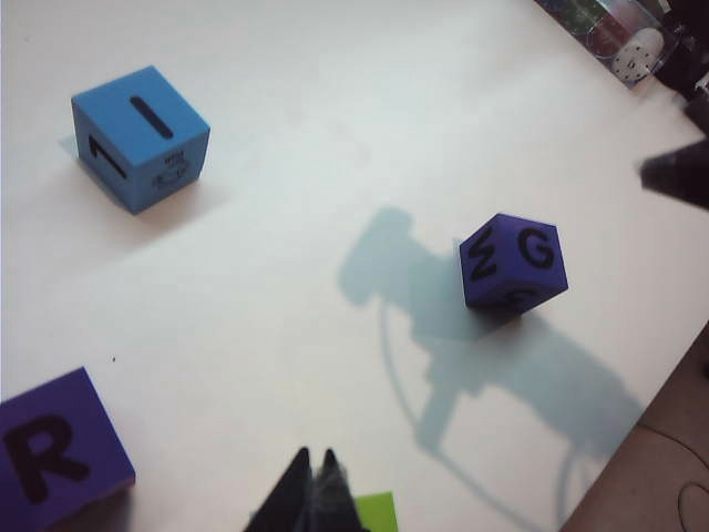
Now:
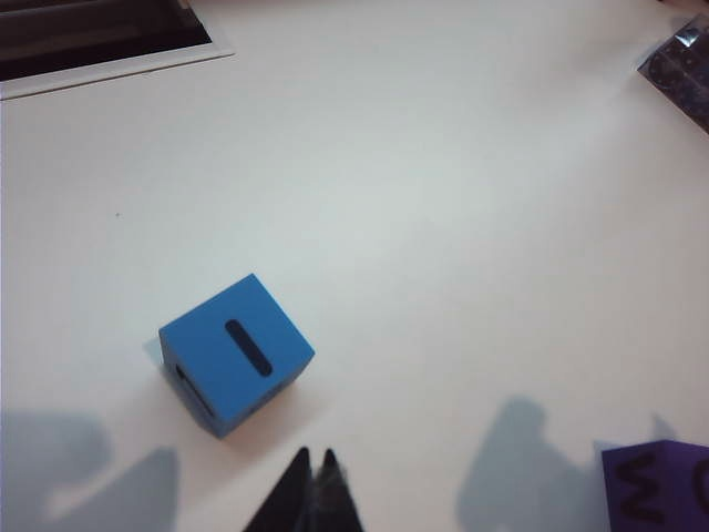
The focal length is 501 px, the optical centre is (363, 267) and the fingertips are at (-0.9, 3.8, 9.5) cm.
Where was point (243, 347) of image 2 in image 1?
[146, 117]
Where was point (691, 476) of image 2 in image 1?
[517, 237]
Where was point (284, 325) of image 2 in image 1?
[182, 105]
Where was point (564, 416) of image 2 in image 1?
[428, 221]
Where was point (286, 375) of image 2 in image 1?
[186, 140]
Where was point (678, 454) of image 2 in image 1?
[508, 224]
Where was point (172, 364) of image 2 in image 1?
[85, 136]
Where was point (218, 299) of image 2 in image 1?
[122, 81]
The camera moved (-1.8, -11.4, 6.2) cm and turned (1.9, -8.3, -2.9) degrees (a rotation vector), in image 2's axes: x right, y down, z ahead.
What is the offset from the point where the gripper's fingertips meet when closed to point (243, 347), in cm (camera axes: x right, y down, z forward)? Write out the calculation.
Match in image 1: (146, 117)
Lens distortion: small
Corrected for the turn = (146, 117) rotated by (-1.9, 8.3, 2.9) degrees = (236, 133)
Disparity in y = 133 - 347 = -214 px
Pixels from centre = 133 - 267 = -134 px
Depth = (focal length * move down - pixels from centre * move ahead) / disparity = (501 * (-11.4) - (-134) * 6.2) / (-214) = (-5711.4 - (-830.8)) / (-214) = -4880.6 / (-214) = 22.8 cm
Right of the camera = (x - centre x) * depth / focal length = (243 - 363) * 22.8 / 501 = -5.5 cm
Down from the camera = (y - centre y) * depth / focal length = (347 - 267) * 22.8 / 501 = 3.6 cm
Offset = (right, down, depth) - fingertips = (-5.5, 3.6, 22.8) - (-0.9, 3.8, 9.5) = (-4.6, -0.2, 13.3) cm
Between the fingers? no
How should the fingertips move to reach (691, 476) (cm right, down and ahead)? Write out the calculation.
Match in image 1: (517, 237)
Lens distortion: small
Corrected for the turn = (517, 237) rotated by (-1.9, 8.3, 2.9) degrees = (601, 263)
Disparity in y = 263 - 476 = -213 px
Pixels from centre = 263 - 267 = -4 px
Depth = (focal length * move down - pixels from centre * move ahead) / disparity = (501 * (-11.4) - (-4) * 6.2) / (-213) = (-5711.4 - (-24.8)) / (-213) = -5686.6 / (-213) = 26.7 cm
Right of the camera = (x - centre x) * depth / focal length = (691 - 363) * 26.7 / 501 = 17.5 cm
Down from the camera = (y - centre y) * depth / focal length = (476 - 267) * 26.7 / 501 = 11.1 cm
Offset = (right, down, depth) - fingertips = (17.5, 11.1, 26.7) - (-0.9, 3.8, 9.5) = (18.4, 7.3, 17.2) cm
Between the fingers? no
